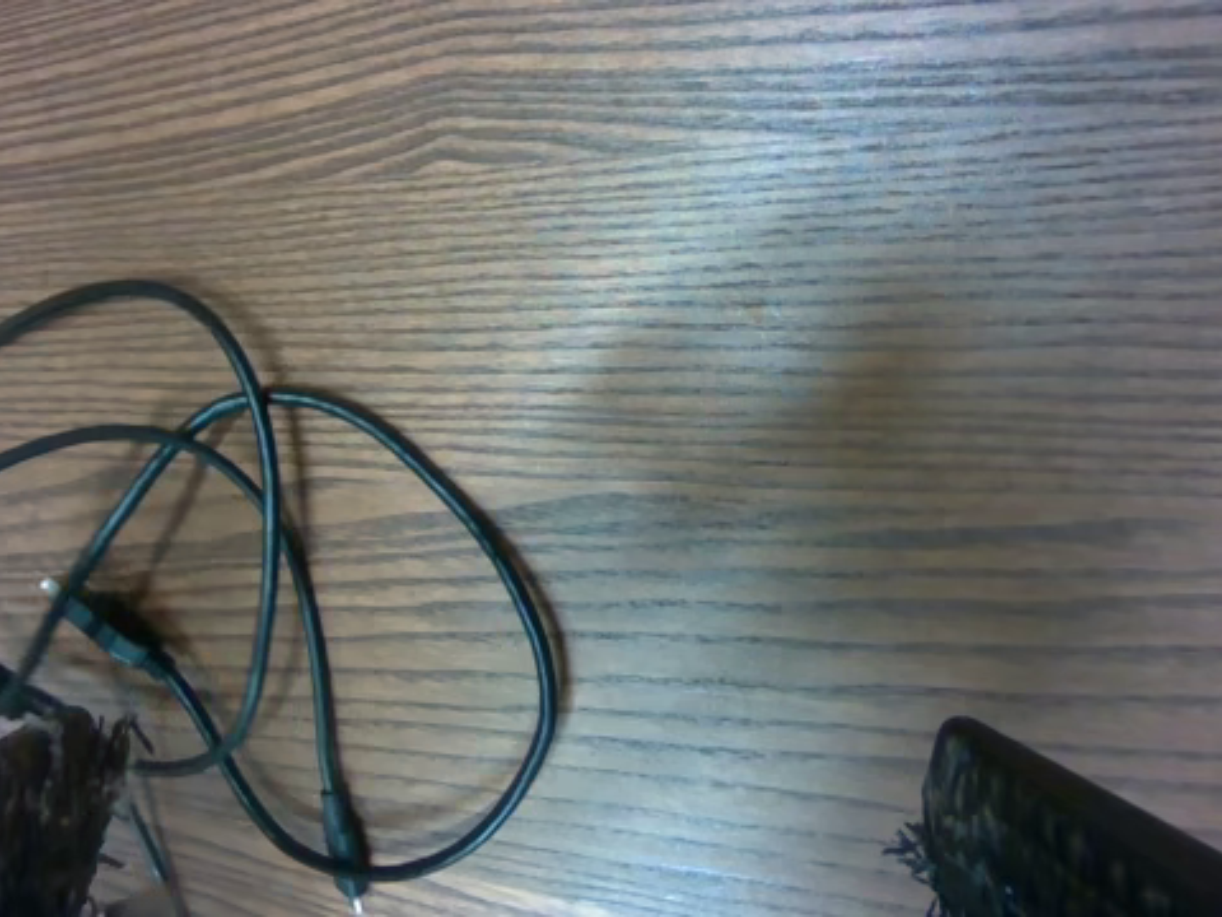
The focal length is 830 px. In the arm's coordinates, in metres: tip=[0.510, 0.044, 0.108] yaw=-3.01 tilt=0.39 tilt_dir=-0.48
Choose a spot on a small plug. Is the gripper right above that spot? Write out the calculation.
Small plug: at (342, 826)
Spot straight below the gripper: (681, 510)
Gap right in the picture ≈ -0.097 m
Gap up in the picture ≈ -0.108 m
Picture right, in the arm's axes = (cos(yaw), sin(yaw)) = (cos(-3.01), sin(-3.01)) = (-0.991, -0.131)
Picture up, in the arm's axes = (-sin(yaw), cos(yaw)) = (0.131, -0.991)
Move = gap right × picture right + gap up × picture up = -0.097 × (-0.991, -0.131) + (-0.108) × (0.131, -0.991) = (0.082, 0.120) m
New position = tip + move = (0.510, 0.044) + (0.082, 0.120) = (0.592, 0.164) m
Length of the move = √(0.082² + 0.120²) = 0.145 m
Lined up (within 0.02 m)? 0.145 ≥ 0.02, so no
